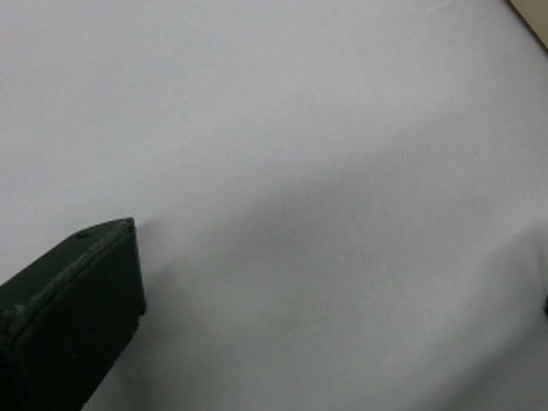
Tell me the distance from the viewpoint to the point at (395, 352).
Approximately 10.8 cm.
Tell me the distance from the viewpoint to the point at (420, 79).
Approximately 13.9 cm.
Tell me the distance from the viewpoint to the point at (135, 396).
Approximately 8.8 cm.
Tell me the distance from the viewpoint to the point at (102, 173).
Approximately 11.1 cm.
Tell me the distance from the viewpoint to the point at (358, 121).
Approximately 13.4 cm.
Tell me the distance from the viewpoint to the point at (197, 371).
Approximately 9.0 cm.
